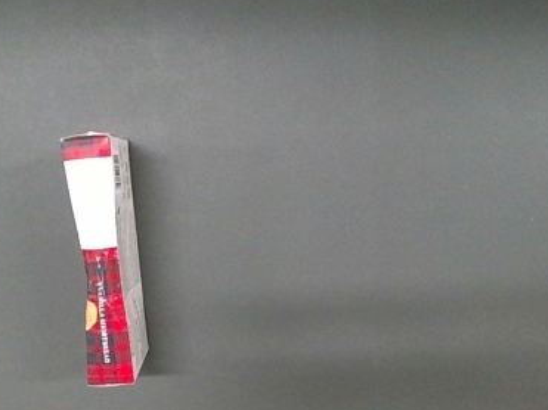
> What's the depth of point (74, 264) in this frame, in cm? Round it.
Approximately 53 cm
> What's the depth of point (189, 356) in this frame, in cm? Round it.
Approximately 54 cm
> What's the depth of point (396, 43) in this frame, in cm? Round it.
Approximately 53 cm
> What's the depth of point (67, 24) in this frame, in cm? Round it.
Approximately 50 cm
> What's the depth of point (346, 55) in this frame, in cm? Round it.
Approximately 53 cm
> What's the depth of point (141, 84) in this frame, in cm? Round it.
Approximately 52 cm
